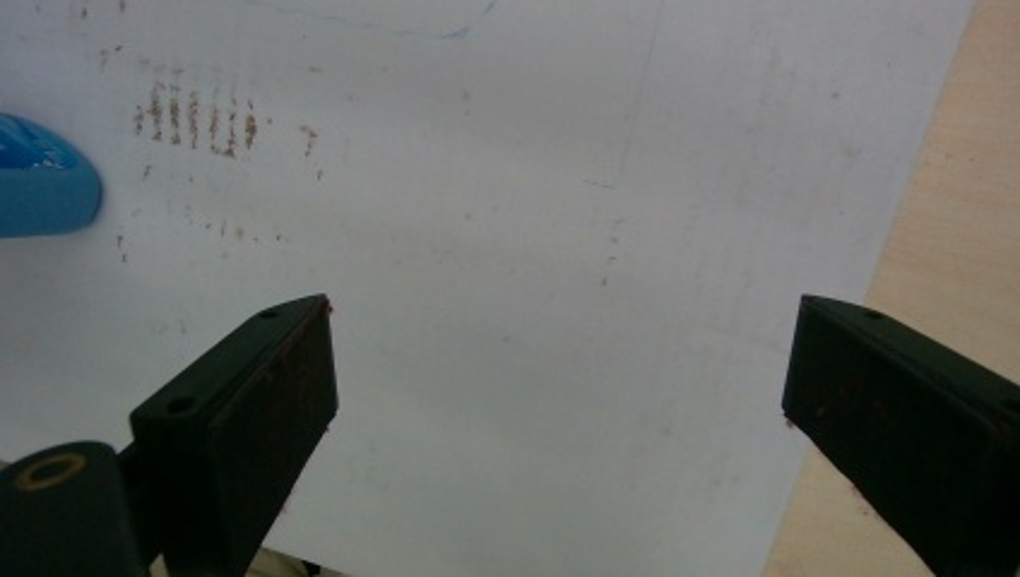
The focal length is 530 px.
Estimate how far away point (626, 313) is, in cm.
26.9
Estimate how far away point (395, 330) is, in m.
0.291
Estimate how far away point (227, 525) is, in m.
0.063
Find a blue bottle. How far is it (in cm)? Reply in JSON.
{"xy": [51, 186], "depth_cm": 27.8}
